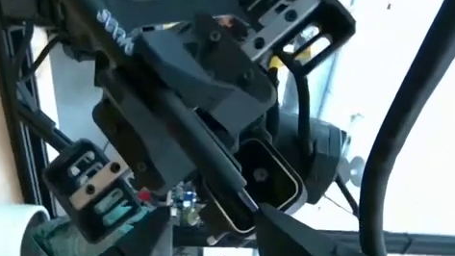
Query: Can you see if the thin black pen at 160,98 is left of the fingertips? (yes/no)
Result: yes
Query: The thin black pen at 160,98: still ahead of the fingertips after they advance 0.9 centimeters in the direction they face? (yes/no)
Result: yes
Query: Up or down in the image to point at the thin black pen at 160,98?
Result: up
